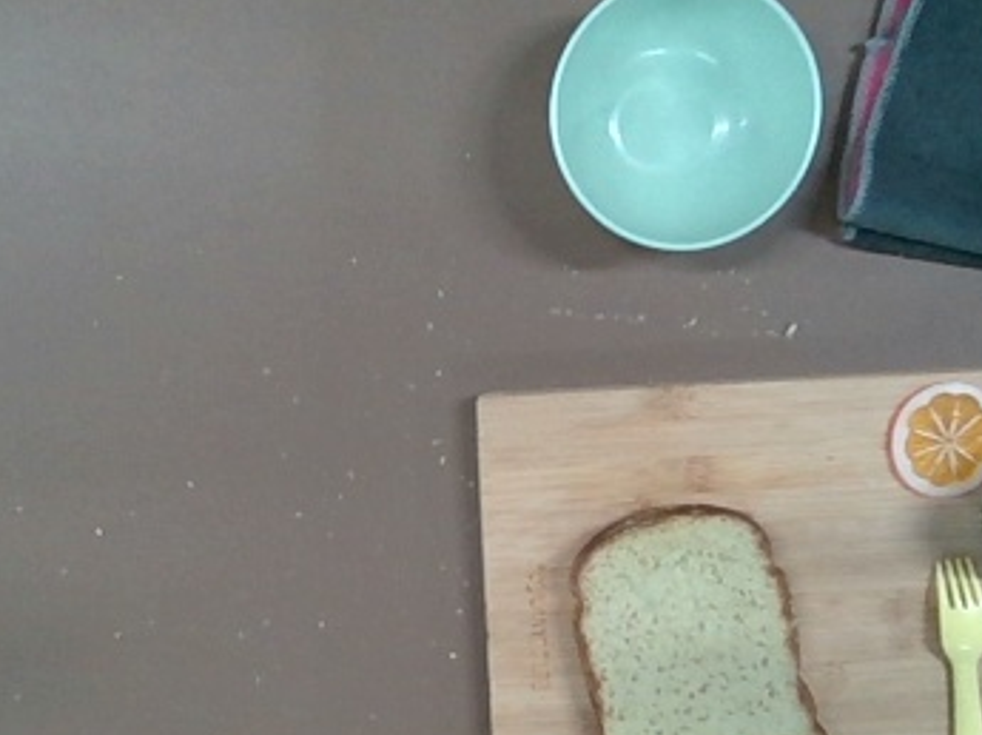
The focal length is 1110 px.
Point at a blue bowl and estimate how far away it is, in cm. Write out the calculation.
Position in the image: (690, 103)
Endpoints: (550, 109), (821, 109)
Size in pixels = 821 - 550 = 271 px
Physical size ≈ 11.9 cm
Distance = focal length * physical size / size in pixels = 1110 * 11.9 / 271 = 48.7 cm
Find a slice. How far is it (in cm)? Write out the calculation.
Position in the image: (690, 645)
Endpoints: (585, 668), (788, 614)
Size in pixels = sqrt((788 - 585)^2 + (668 - 614)^2) = 210 px
Physical size ≈ 10.5 cm
Distance = focal length * physical size / size in pixels = 1110 * 10.5 / 210 = 55.5 cm
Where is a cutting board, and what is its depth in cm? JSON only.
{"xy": [789, 454], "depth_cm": 55.2}
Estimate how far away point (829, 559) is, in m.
0.562
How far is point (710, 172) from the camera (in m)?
0.523
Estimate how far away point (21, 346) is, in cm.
55.7
